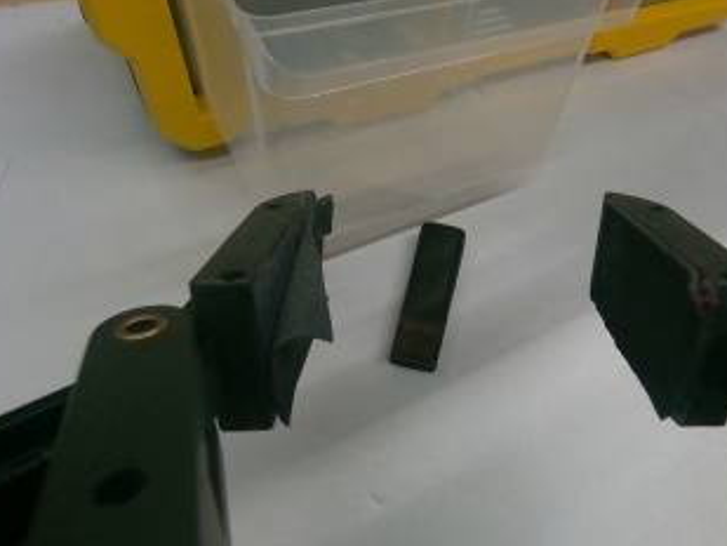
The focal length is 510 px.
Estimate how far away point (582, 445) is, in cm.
16.3
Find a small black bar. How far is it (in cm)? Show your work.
Pixel: (429, 293)
Opposite edges: (405, 291), (451, 302)
Size in pixels = √((451 − 405)² + (302 − 291)²) = 47 px
True size ≈ 1.7 cm
Distance = focal length × true size ÷ size in pixels = 510 × 1.7 ÷ 47 = 18.4 cm
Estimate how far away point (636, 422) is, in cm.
17.0
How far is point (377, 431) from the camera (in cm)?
15.8
